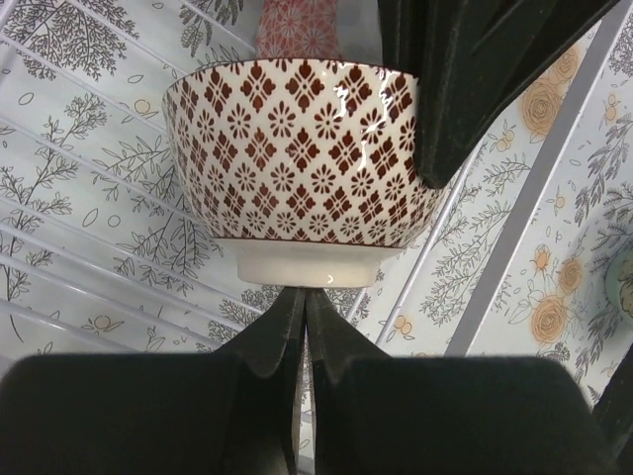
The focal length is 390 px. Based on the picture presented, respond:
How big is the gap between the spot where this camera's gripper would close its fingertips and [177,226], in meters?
0.101

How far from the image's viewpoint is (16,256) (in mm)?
192

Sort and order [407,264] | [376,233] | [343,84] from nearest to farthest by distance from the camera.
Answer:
[343,84] < [376,233] < [407,264]

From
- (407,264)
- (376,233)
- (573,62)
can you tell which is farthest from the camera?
(573,62)

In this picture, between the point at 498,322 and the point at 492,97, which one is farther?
the point at 498,322

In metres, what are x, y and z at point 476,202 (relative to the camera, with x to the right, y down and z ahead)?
(0.122, -0.028, 0.283)

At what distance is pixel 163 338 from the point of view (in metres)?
0.220

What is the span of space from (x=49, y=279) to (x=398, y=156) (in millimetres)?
187

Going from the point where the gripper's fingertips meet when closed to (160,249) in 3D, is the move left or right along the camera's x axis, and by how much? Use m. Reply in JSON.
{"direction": "left", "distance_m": 0.081}

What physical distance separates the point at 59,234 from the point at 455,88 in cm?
19.6

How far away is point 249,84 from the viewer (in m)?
0.099

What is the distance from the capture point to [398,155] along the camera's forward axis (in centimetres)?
10.8

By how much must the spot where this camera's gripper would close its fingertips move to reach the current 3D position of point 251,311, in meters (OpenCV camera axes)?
(-0.033, 0.024, 0.086)

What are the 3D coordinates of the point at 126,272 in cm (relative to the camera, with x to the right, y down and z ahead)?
(-9.9, 1.7, 21.0)

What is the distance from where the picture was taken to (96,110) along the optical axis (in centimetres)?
19.6

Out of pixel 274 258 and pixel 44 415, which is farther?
pixel 274 258

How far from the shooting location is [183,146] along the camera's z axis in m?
0.123

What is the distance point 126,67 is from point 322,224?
15.6 cm

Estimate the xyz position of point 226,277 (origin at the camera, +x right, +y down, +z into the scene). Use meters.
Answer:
(-0.048, 0.021, 0.228)

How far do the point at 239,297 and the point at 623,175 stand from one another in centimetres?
34.3

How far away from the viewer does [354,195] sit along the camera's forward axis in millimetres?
109

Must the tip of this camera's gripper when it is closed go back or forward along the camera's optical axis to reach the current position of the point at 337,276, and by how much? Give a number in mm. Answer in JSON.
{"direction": "back", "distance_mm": 22}

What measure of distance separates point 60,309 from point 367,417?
21.7 cm

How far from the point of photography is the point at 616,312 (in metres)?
0.350

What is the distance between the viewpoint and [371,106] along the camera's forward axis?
10.0 centimetres

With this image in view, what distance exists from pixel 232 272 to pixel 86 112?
11.3 centimetres

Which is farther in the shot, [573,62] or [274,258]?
[573,62]
